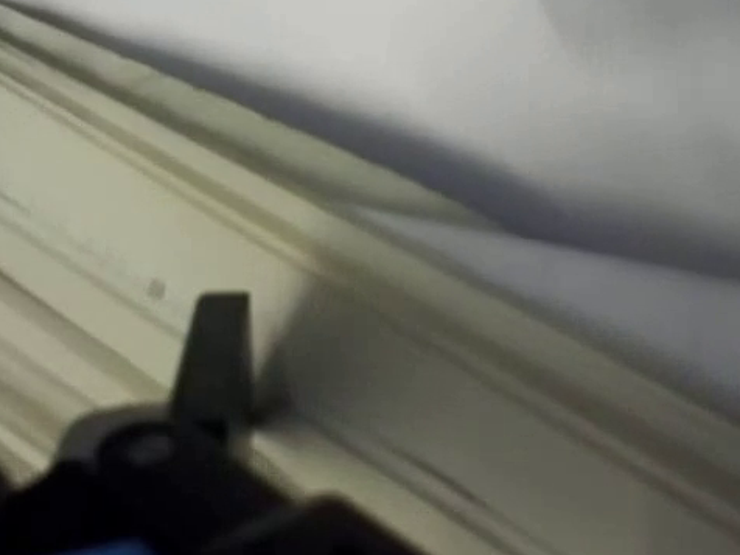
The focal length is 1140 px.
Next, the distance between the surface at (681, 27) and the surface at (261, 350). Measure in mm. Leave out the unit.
73

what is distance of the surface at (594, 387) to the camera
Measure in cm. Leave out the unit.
14.6

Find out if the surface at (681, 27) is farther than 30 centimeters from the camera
no

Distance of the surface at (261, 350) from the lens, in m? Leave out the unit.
0.165

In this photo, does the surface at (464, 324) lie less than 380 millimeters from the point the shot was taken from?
yes

